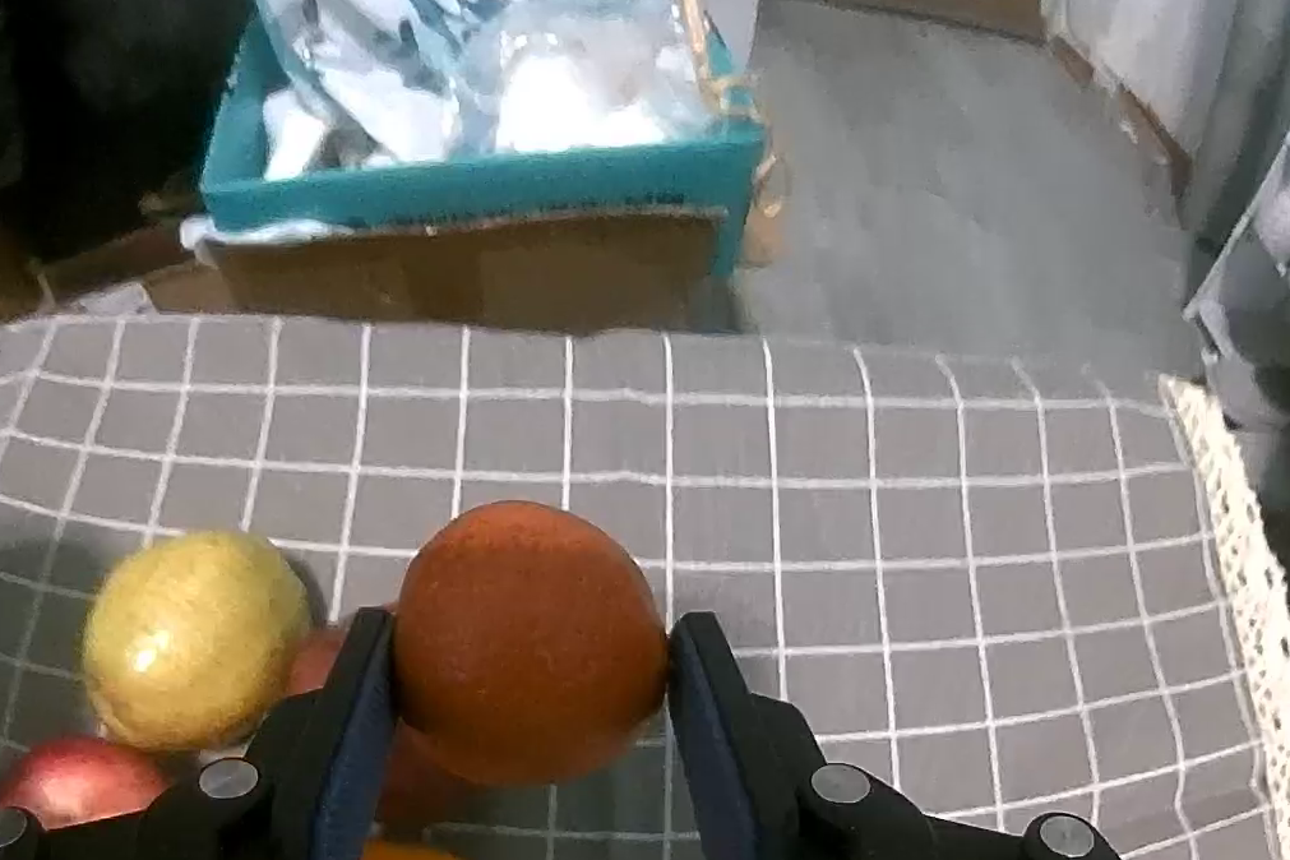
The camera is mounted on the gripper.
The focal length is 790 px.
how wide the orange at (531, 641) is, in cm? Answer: 3.7 centimetres
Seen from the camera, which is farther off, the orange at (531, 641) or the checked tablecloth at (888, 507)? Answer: The checked tablecloth
